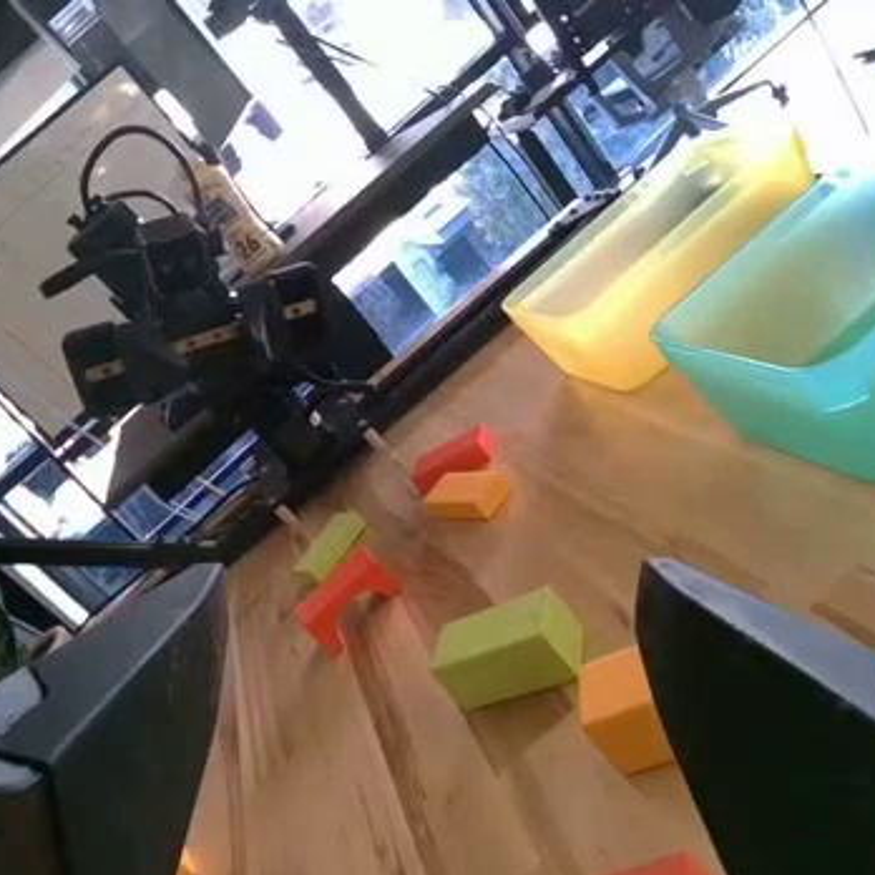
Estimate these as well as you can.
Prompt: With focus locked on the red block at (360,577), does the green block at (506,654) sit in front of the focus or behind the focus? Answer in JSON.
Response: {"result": "in front of the focus"}

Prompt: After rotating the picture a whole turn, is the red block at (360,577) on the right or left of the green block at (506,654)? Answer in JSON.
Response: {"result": "left"}

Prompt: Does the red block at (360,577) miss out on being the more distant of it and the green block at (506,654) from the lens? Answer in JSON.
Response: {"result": "no"}

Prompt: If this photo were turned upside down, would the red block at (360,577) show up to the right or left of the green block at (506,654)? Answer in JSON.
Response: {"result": "right"}

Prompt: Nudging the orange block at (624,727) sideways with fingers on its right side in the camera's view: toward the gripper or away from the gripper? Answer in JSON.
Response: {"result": "toward the gripper"}

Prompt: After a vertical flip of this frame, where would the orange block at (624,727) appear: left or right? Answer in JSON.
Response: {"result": "right"}

